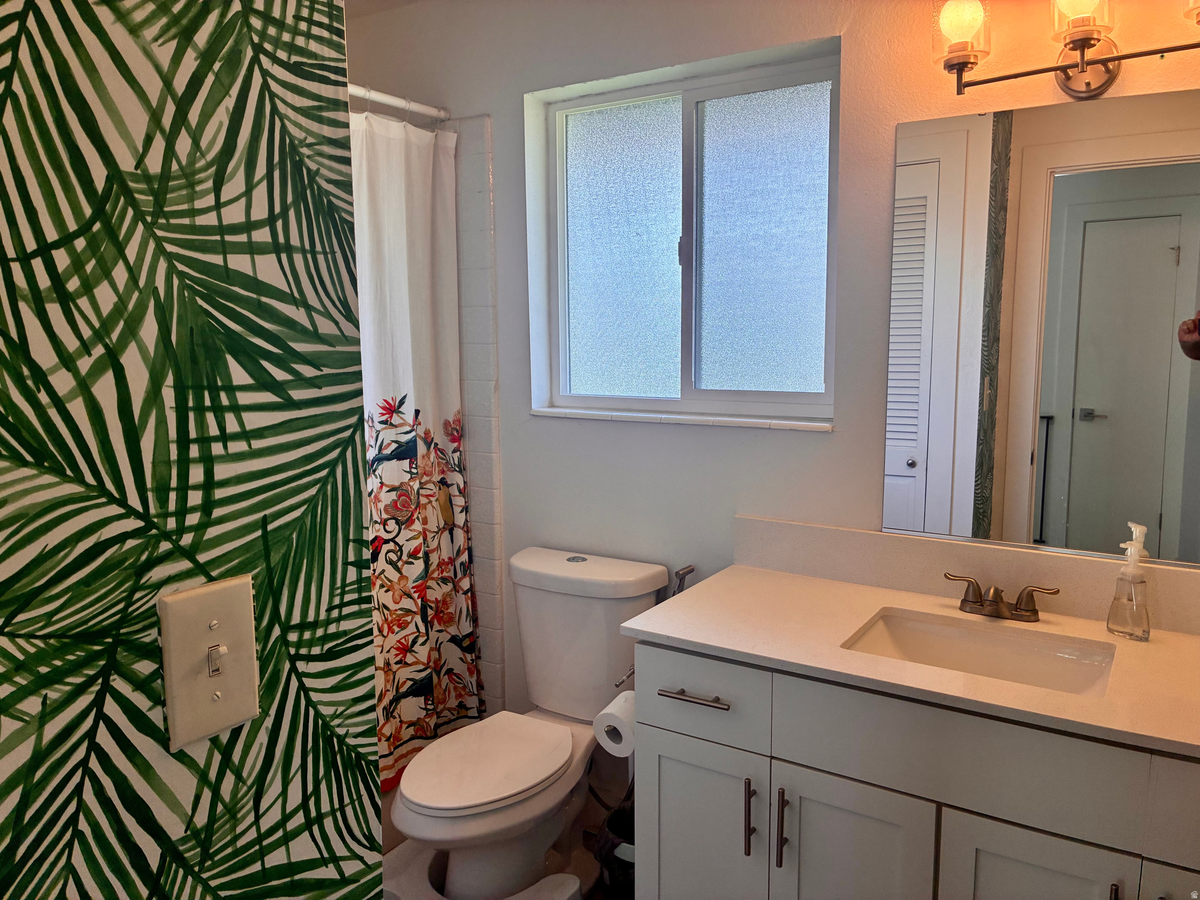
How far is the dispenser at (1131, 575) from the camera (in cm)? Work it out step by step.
Endpoints: (1128, 521), (1128, 638)
Real size ≈ 22.7 cm
Size in pixels = 638 − 521 = 117 px
Focal length ≈ 900 px
Distance from the camera = focal length × real size / size in pixels = 900 × 22.7 / 117 = 174.6 cm
